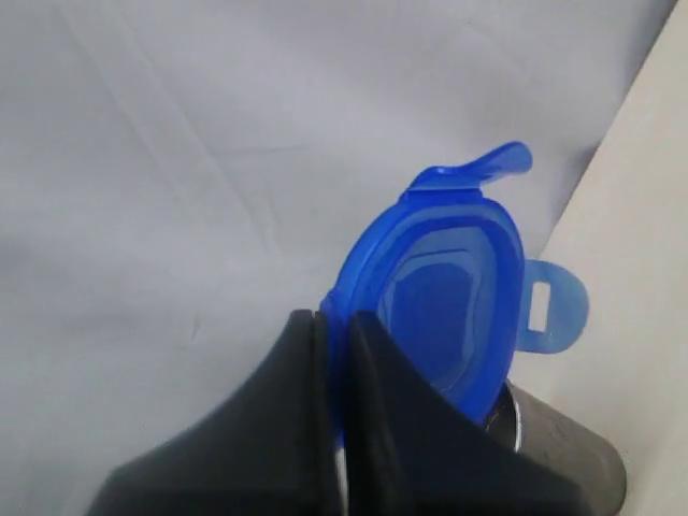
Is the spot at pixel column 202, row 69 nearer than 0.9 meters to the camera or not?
Yes

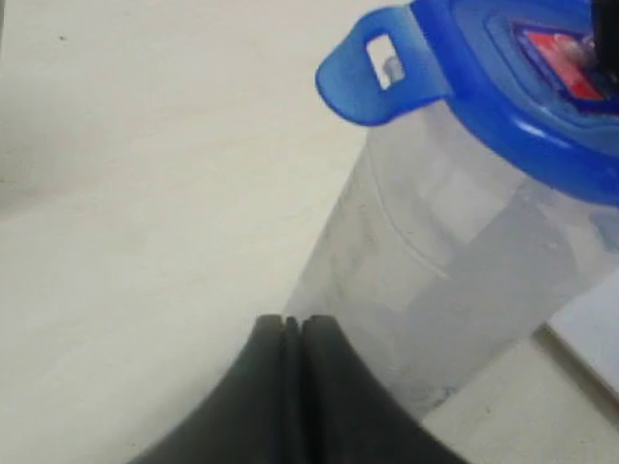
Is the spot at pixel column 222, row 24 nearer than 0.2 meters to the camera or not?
No

